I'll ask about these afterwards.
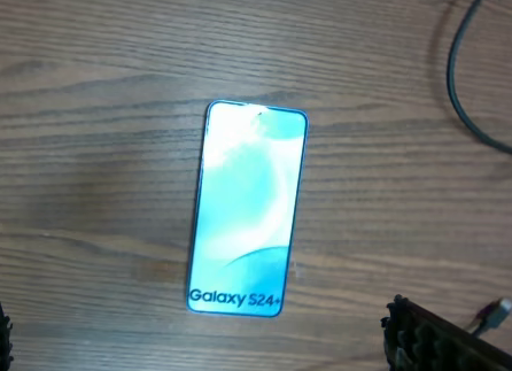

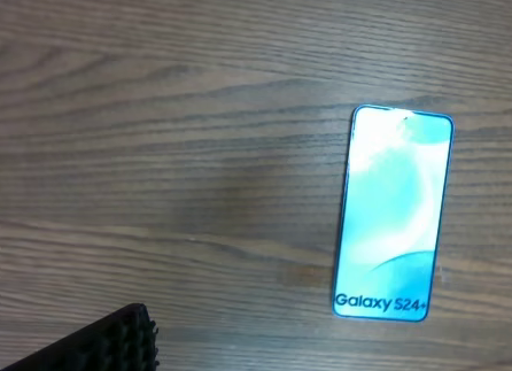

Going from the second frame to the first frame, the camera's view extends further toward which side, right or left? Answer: Right.
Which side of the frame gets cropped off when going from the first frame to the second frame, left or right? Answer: Right.
